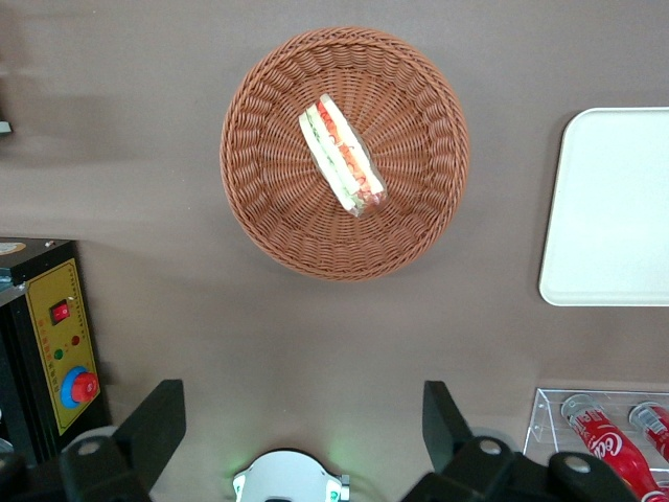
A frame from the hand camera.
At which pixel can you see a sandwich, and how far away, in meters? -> 342,156, 0.433 meters
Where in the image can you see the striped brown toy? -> I can't see the striped brown toy here.
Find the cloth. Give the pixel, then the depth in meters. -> No cloth in view, so I can't say.
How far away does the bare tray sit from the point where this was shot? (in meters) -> About 0.537 meters.
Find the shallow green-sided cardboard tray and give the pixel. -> I don't see the shallow green-sided cardboard tray anywhere in the frame.
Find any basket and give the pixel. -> 262,200
